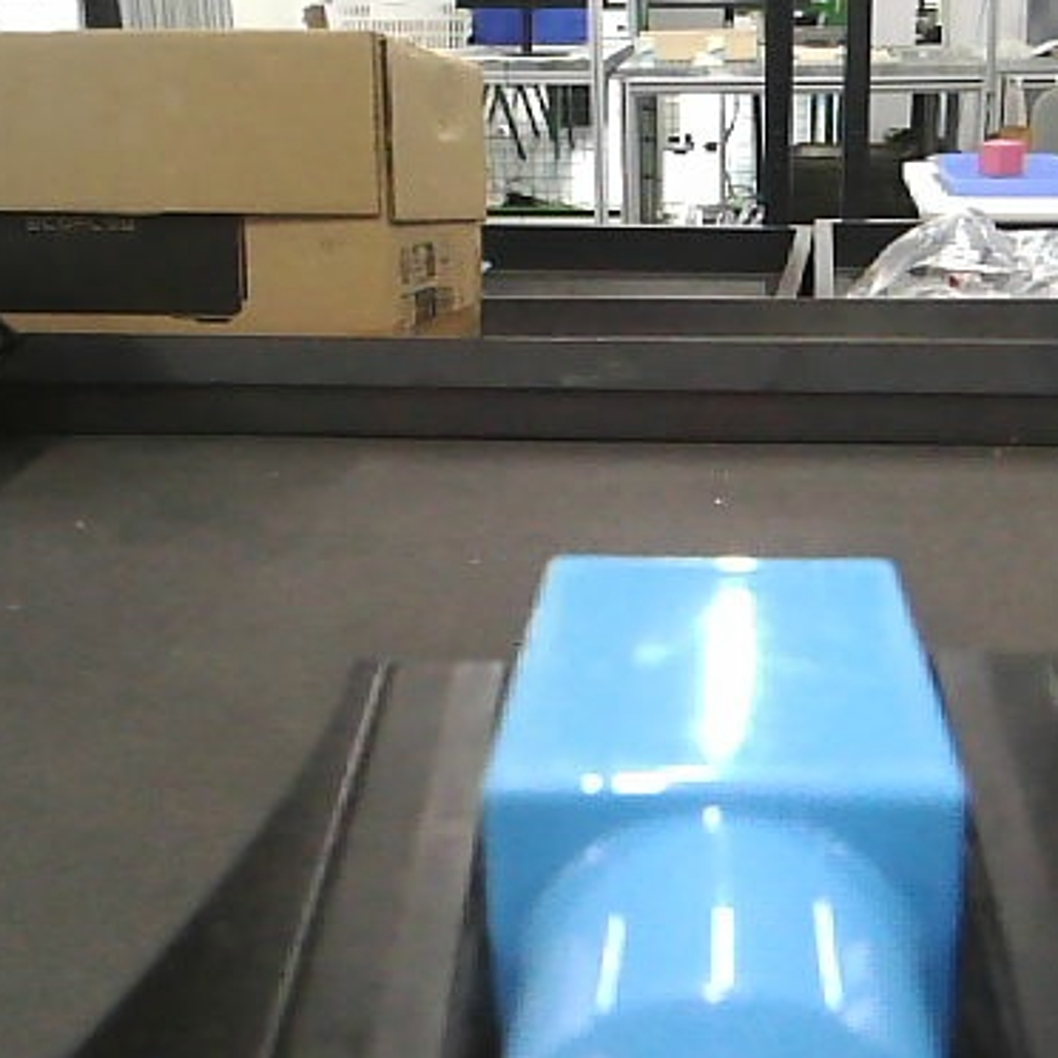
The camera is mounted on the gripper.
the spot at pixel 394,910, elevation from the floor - 28.7 cm
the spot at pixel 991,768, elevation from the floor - 28.8 cm
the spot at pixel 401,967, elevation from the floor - 28.6 cm
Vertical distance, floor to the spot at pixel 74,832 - 0.0 cm
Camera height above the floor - 34.2 cm
